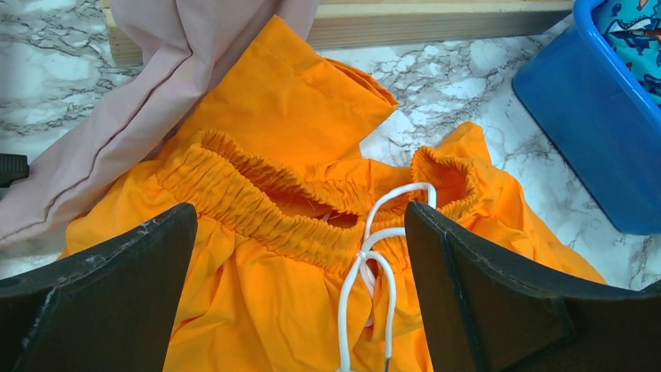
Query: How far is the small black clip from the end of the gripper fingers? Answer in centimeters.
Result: 20.4 cm
